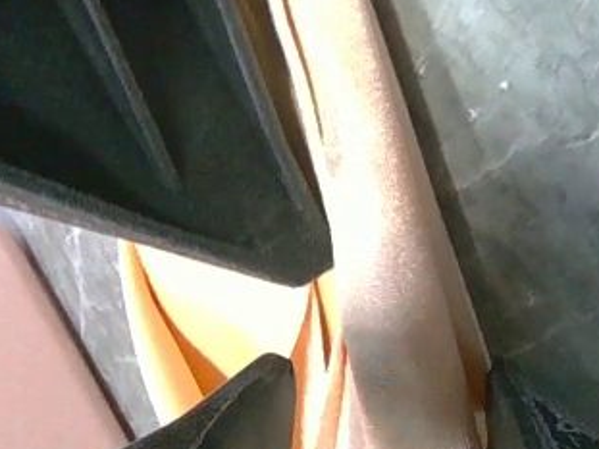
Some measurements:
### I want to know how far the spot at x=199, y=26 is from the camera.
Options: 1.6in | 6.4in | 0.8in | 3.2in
6.4in

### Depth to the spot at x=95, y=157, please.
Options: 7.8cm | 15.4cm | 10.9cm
15.4cm

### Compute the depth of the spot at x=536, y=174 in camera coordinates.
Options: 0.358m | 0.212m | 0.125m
0.125m

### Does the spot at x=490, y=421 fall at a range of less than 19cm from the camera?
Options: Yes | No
Yes

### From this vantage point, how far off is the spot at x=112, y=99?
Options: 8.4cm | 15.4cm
15.4cm

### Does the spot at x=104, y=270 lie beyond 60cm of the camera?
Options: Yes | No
No

